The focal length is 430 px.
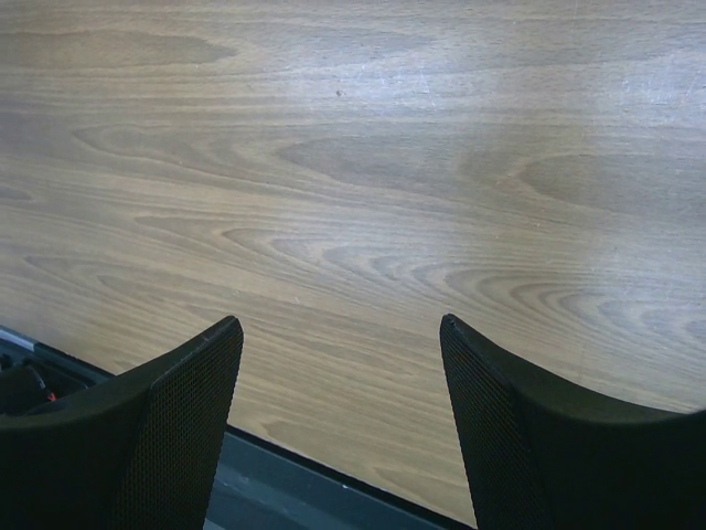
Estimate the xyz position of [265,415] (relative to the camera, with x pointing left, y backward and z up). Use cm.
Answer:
(7.9, -37.8, -13.0)

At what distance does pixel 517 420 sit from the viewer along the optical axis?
0.08 meters

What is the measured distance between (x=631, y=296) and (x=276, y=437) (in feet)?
0.97

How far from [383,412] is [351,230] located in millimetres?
139

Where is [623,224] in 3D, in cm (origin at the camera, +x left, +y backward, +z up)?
(-13.9, -22.2, 2.2)

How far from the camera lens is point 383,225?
28.0 centimetres

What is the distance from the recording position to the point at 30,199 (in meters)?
0.44

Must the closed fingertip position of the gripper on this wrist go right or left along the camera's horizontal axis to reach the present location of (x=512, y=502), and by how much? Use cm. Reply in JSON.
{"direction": "right", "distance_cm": 3.7}

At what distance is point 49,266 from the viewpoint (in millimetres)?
456

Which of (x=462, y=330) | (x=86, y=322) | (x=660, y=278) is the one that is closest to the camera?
(x=462, y=330)

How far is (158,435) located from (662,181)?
23.9 cm

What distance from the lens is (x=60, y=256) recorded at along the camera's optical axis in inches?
17.39

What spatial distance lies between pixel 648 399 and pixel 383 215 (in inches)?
7.31

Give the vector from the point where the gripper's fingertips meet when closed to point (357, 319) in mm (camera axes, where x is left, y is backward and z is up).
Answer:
(-7, -160, -17)

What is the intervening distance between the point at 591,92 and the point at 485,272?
109mm

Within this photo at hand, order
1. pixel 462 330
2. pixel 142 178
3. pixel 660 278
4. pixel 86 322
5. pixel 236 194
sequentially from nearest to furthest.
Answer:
pixel 462 330 → pixel 660 278 → pixel 236 194 → pixel 142 178 → pixel 86 322

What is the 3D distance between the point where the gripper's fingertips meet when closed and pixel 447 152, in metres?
0.14

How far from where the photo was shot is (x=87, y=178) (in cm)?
38.9

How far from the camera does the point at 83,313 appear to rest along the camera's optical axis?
0.45 meters

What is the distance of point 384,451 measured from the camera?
333mm

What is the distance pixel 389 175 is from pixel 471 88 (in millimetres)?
67

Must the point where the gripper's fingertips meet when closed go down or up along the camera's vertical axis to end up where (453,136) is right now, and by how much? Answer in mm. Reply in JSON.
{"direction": "up", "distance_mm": 94}

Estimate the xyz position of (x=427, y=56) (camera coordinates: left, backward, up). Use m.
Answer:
(-0.040, -0.240, 0.117)

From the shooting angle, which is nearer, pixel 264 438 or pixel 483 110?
pixel 483 110

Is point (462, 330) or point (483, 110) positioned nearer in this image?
point (462, 330)

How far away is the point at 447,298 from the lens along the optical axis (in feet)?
0.90
